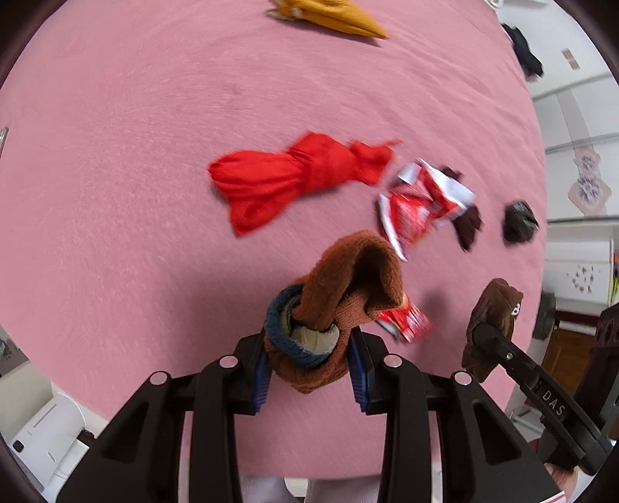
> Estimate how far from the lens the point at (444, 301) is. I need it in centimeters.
23.2
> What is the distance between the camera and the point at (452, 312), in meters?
0.237
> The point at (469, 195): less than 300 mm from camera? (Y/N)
Y
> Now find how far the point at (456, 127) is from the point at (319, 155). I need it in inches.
9.0
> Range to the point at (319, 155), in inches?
6.5
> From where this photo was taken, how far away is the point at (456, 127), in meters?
0.242
